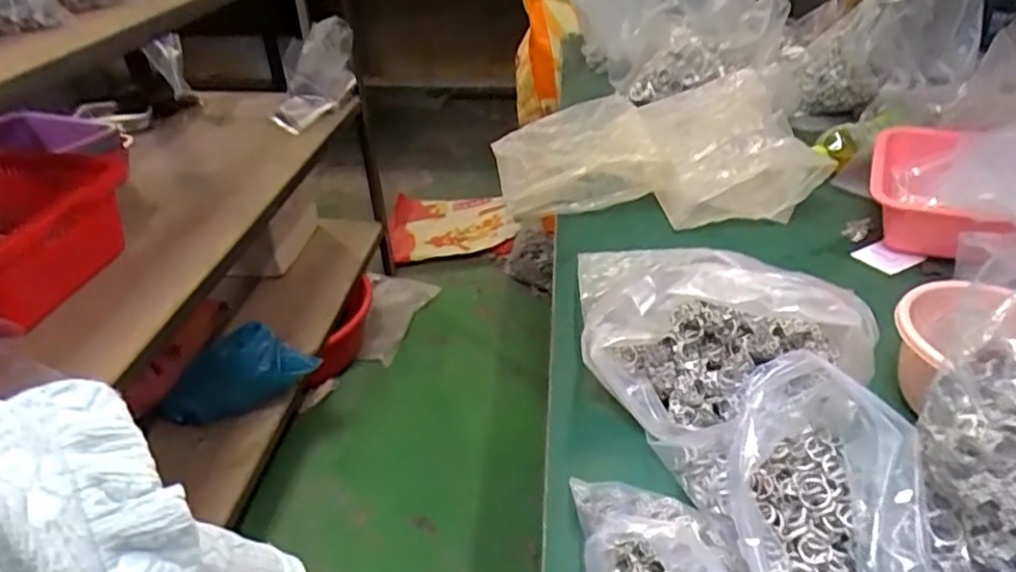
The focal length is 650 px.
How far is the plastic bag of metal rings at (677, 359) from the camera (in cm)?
53.7
